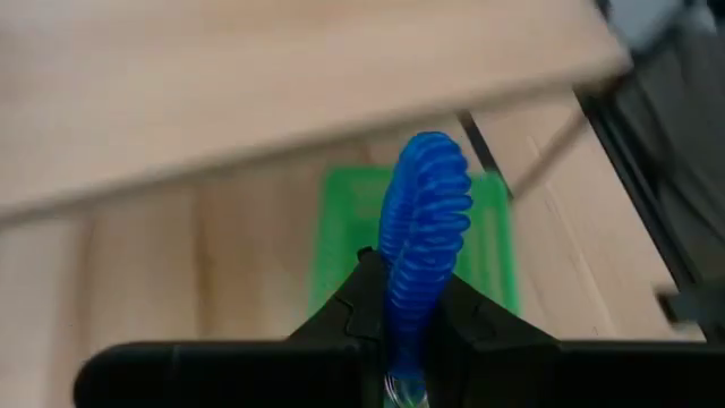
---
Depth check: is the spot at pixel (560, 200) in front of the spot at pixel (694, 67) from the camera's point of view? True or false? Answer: True
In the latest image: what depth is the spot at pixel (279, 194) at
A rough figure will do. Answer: 283 millimetres
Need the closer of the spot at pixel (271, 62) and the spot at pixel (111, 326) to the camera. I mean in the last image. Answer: The spot at pixel (271, 62)
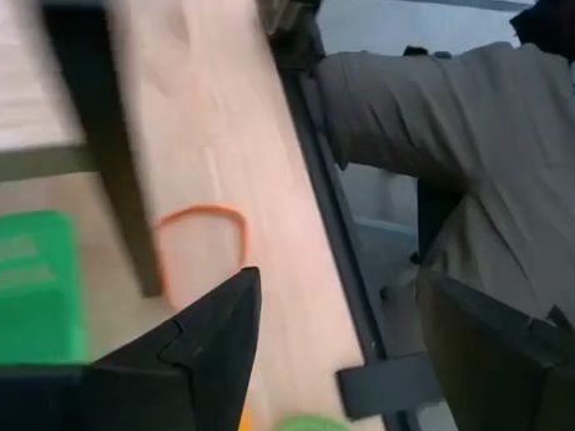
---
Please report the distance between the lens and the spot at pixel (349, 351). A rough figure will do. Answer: 223 millimetres
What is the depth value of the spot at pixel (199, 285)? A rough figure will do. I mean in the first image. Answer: 253 millimetres
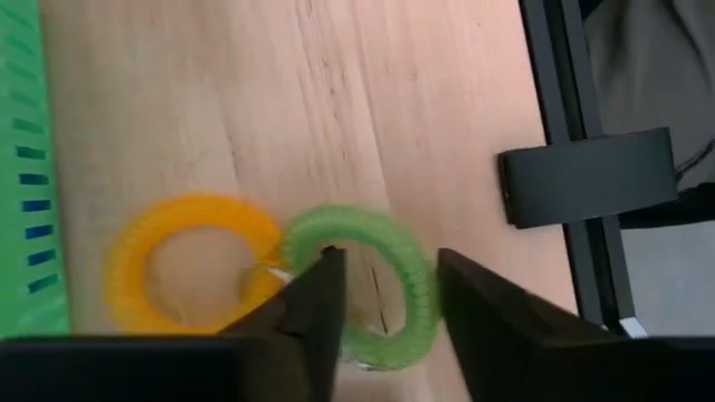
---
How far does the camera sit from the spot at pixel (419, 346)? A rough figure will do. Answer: 105 millimetres
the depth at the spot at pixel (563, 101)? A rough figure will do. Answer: 121 millimetres
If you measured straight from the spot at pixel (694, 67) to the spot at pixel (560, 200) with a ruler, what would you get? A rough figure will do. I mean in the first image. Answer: 501 millimetres
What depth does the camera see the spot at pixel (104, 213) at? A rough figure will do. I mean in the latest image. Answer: 109 millimetres
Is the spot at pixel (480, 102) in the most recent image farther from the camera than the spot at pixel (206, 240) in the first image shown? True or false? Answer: False
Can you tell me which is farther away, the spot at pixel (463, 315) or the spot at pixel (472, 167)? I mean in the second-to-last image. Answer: The spot at pixel (472, 167)
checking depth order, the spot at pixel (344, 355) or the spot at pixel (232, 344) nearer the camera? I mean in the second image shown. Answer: The spot at pixel (232, 344)
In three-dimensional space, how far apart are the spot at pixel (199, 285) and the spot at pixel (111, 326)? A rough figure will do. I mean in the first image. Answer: 60 millimetres
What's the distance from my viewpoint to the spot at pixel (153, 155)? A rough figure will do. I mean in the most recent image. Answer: 109 millimetres
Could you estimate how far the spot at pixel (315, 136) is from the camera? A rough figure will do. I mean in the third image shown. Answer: 114 millimetres
